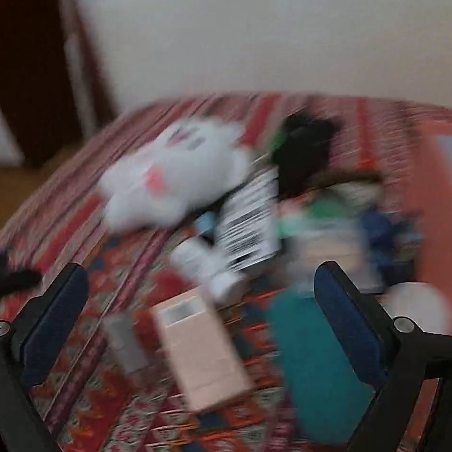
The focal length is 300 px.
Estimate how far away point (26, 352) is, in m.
0.061
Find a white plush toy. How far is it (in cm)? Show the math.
Position in the image: (196, 160)
Edges: (152, 141), (194, 208)
Apparent size = √((194 - 152)² + (208 - 141)²) = 79 px
Physical size ≈ 11.1 cm
Distance from the camera = focal length · physical size / apparent size = 300 · 11.1 / 79 = 42.2 cm
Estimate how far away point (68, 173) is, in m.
0.638
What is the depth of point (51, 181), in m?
0.627
